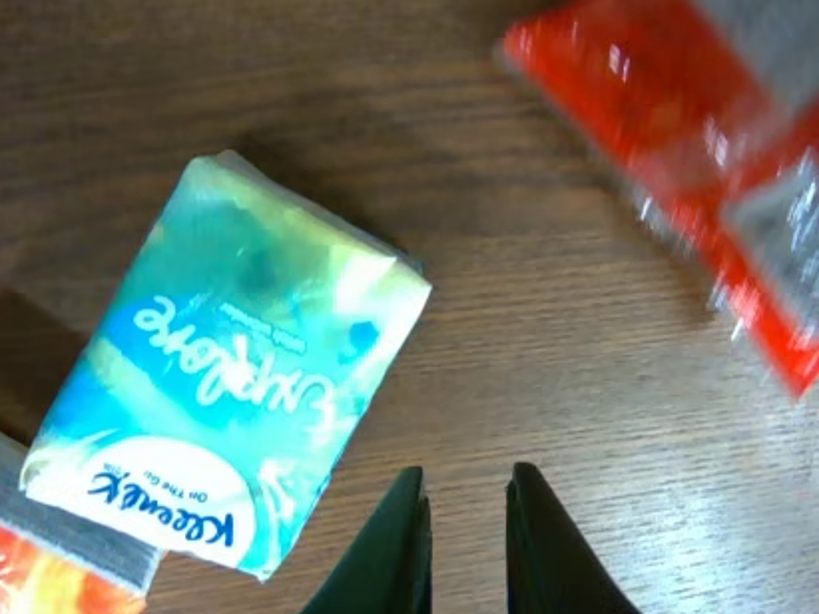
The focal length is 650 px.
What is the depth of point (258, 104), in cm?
14.3
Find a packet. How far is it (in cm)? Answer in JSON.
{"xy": [772, 130], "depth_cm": 15.9}
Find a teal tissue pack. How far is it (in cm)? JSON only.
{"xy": [234, 389], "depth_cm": 12.6}
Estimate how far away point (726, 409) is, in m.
0.182
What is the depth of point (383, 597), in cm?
6.0
